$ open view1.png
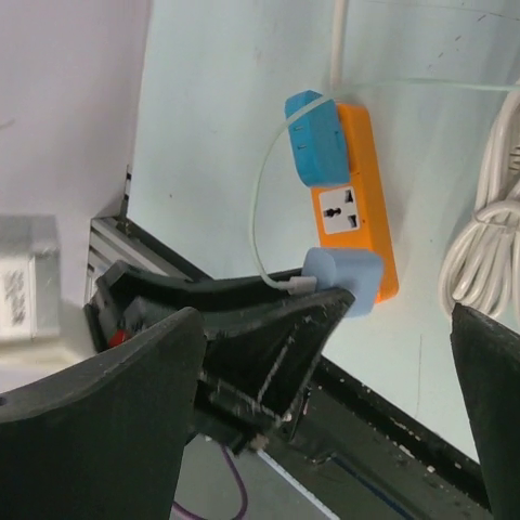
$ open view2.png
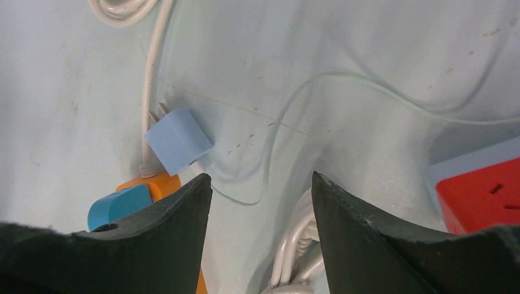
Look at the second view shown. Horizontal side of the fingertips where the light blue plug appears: left
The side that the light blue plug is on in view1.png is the right.
